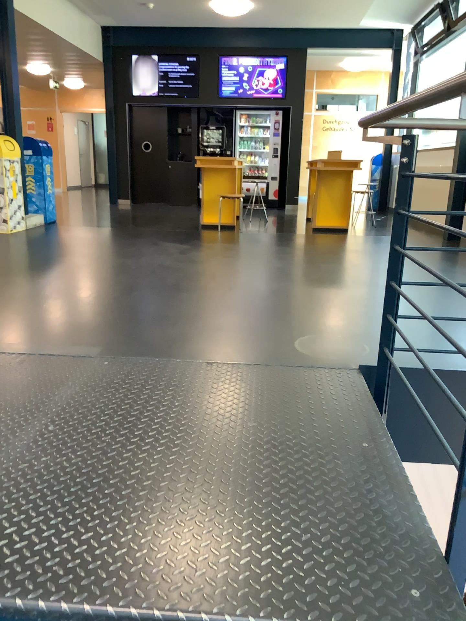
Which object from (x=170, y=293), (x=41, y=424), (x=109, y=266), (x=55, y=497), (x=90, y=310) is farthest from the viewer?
(x=109, y=266)

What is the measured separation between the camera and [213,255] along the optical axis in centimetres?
473

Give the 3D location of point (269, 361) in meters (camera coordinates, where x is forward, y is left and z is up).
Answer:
(2.26, -0.16, -0.25)

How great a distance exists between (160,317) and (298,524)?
5.77 feet

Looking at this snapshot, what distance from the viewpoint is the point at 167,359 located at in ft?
7.41

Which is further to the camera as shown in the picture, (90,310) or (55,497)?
(90,310)

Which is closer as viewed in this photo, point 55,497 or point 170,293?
point 55,497

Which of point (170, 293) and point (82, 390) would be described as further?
point (170, 293)

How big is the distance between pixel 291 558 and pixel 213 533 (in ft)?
0.61

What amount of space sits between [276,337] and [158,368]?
2.25ft

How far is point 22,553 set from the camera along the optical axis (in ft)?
3.68

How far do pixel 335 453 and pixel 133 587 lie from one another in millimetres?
722

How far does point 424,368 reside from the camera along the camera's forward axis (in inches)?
84.1

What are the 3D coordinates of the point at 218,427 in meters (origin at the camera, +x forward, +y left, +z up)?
(1.68, 0.04, -0.40)

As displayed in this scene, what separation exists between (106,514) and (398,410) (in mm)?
1347

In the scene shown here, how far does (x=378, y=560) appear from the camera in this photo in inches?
43.8

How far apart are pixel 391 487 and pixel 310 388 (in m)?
0.64

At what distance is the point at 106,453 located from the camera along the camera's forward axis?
4.94ft

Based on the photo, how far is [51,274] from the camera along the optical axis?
150 inches

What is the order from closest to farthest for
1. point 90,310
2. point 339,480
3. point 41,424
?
point 339,480 → point 41,424 → point 90,310

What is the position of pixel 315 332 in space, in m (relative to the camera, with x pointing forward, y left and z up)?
(2.64, -0.43, -0.15)

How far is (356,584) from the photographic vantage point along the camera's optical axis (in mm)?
1046

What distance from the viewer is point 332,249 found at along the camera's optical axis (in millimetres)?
4992
